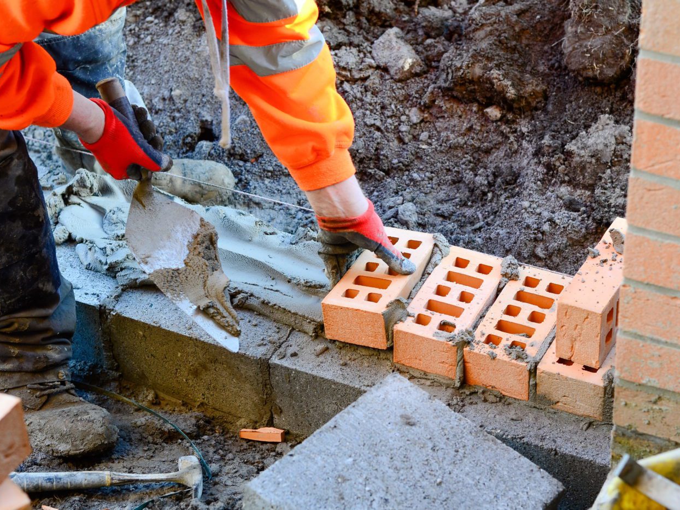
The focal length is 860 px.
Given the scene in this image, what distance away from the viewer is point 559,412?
268 centimetres

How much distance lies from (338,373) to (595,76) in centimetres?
205

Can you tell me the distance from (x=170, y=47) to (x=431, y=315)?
2.98 metres

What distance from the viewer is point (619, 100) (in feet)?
13.2

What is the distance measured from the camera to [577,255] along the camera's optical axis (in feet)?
12.1

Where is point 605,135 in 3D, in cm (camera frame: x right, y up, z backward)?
(121, 55, -391)

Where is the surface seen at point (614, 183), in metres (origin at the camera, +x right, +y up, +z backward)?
(1.22, 0.32, -3.80)

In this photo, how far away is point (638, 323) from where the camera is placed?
2016 mm

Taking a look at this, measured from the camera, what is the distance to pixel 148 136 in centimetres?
318

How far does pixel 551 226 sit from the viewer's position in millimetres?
3763

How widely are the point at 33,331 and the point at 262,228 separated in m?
1.02

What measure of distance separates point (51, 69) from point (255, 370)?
124 cm

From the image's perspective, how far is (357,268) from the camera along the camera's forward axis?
3.16 m

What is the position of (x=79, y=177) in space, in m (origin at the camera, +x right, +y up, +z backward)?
(-1.20, 0.36, -3.96)

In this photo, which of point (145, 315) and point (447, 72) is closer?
point (145, 315)

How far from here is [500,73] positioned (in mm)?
4231

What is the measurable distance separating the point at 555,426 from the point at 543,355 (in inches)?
8.8

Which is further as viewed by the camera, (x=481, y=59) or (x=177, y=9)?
(x=177, y=9)

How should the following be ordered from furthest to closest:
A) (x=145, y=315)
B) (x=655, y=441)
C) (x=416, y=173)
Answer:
(x=416, y=173), (x=145, y=315), (x=655, y=441)

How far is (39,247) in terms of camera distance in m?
3.06

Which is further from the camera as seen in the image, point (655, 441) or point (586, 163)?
point (586, 163)

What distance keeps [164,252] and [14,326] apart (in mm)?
597

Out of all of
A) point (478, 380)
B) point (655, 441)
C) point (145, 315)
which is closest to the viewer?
point (655, 441)
